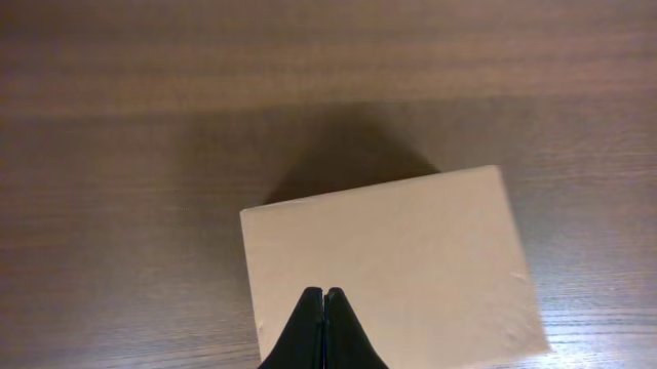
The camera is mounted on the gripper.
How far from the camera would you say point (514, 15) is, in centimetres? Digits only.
36.2
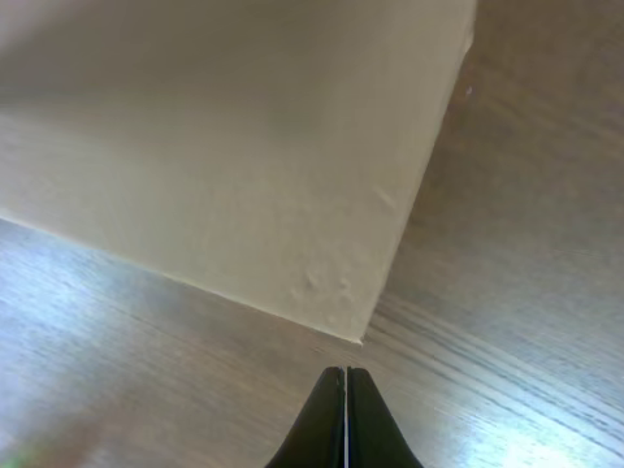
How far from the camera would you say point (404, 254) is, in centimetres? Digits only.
26.7
